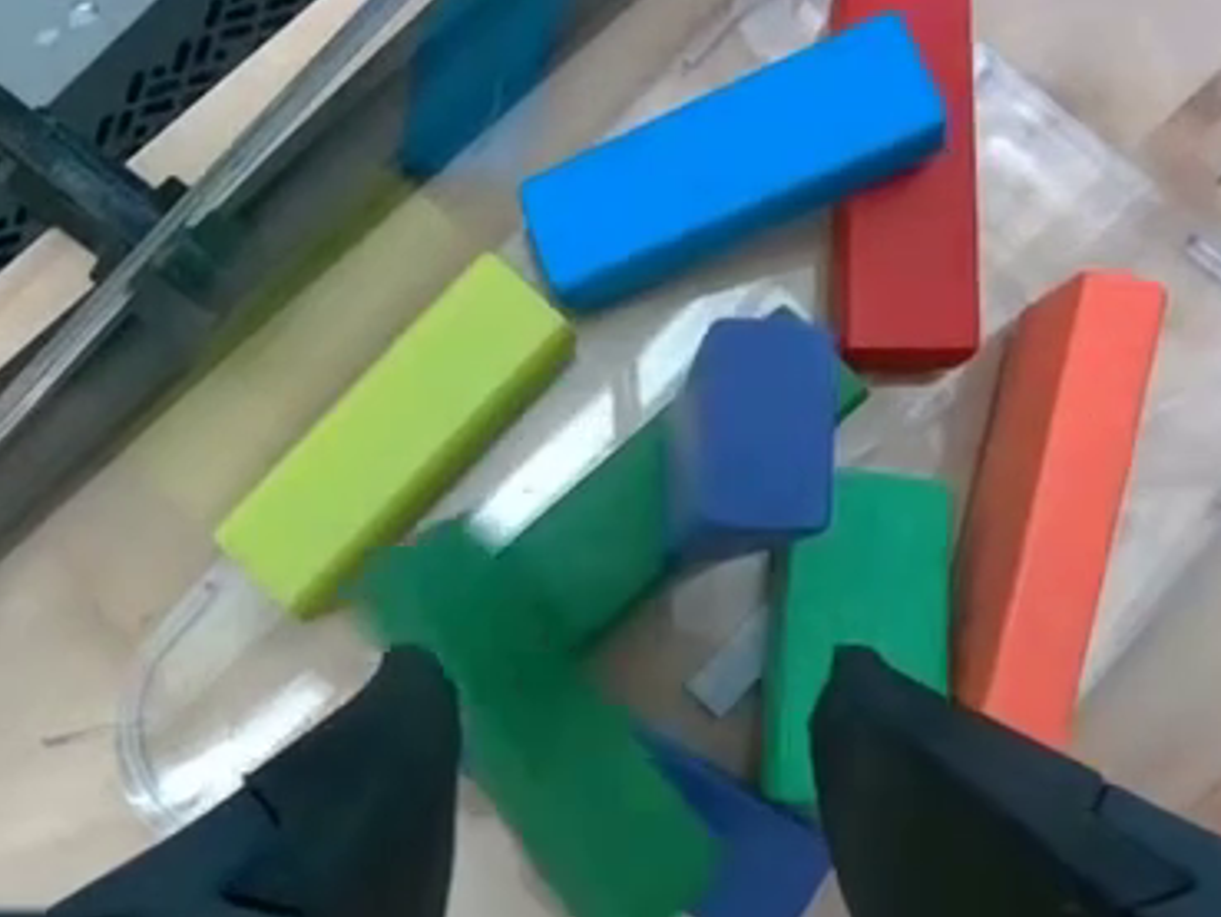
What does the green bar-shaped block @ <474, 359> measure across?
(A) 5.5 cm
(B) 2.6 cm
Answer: (B) 2.6 cm
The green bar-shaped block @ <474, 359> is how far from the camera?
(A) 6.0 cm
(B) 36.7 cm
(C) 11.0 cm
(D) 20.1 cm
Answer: (D) 20.1 cm
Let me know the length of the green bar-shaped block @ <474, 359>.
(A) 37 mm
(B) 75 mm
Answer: (B) 75 mm
